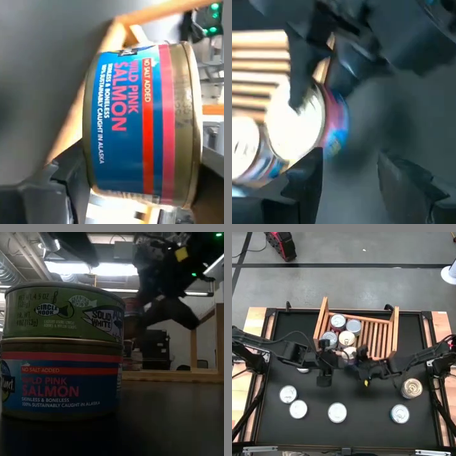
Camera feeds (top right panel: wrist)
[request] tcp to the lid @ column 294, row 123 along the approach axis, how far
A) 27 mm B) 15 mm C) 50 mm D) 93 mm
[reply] D
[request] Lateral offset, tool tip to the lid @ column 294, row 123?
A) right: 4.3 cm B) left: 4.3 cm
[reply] B
